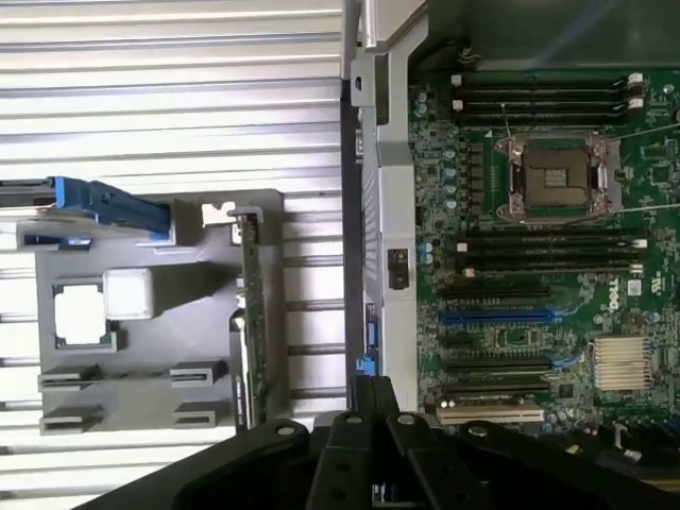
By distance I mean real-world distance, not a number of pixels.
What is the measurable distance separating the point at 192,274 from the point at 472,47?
0.273 m

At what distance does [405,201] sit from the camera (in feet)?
0.655

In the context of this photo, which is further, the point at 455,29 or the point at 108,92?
the point at 108,92

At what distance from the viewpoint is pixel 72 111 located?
1.220 ft

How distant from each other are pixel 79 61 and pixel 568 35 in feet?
1.330

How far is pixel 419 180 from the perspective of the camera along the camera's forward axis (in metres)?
0.346

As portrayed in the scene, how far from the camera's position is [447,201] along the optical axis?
0.344 metres

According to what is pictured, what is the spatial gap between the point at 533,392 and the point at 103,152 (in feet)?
1.412

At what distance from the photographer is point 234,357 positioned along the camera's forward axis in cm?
29.4

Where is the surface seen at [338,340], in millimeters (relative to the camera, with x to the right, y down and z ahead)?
(-1, 72, 373)

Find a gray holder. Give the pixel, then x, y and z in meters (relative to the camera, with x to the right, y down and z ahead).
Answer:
[197, 329], at (-0.125, 0.062, 0.367)

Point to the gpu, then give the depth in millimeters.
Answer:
[251,319], 298 millimeters

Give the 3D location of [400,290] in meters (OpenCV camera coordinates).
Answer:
(0.029, 0.015, 0.201)

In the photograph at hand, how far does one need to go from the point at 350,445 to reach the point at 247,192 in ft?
1.001

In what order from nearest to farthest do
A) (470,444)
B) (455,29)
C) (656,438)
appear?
(470,444) < (455,29) < (656,438)

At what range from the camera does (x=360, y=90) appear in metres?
0.214

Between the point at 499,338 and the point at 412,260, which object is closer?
the point at 412,260

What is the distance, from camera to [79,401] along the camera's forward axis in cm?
36.5

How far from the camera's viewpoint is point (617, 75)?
345 millimetres
